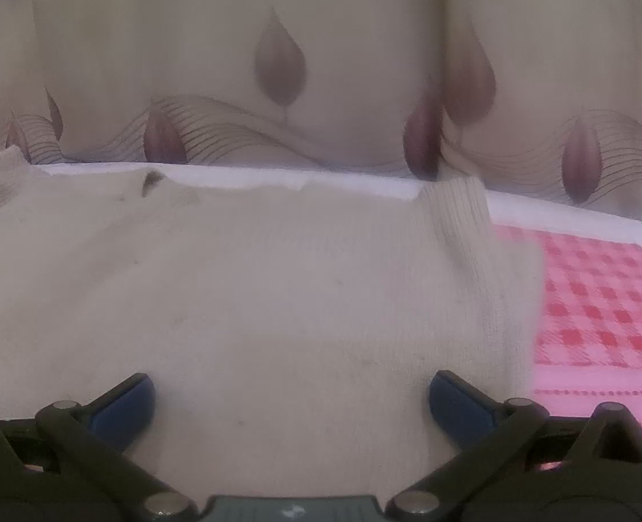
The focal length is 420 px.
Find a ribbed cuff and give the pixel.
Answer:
(463, 227)

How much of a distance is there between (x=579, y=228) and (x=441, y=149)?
145mm

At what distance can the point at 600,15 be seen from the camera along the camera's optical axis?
0.27 meters

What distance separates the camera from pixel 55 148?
18.37 inches

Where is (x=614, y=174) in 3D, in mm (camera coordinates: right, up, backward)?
(294, 90, -348)

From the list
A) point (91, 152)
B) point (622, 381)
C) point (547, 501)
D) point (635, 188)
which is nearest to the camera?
point (547, 501)

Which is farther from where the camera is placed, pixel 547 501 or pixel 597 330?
pixel 597 330

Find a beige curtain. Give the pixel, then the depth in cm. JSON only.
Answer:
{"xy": [281, 56], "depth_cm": 37.2}

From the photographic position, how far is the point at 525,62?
0.30 meters

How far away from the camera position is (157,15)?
36.3 cm

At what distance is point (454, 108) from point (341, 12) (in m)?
0.13

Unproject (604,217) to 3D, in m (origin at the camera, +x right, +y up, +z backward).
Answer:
(0.275, 0.046, -0.348)

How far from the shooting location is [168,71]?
15.57 inches

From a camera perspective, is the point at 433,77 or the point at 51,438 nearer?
the point at 51,438

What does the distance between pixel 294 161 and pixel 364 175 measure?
0.08 meters

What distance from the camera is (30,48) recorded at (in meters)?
0.40

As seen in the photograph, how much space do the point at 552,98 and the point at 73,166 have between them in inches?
20.42

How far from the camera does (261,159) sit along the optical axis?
43.0cm

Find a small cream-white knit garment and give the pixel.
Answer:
(212, 296)

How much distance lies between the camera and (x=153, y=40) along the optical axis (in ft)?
1.24
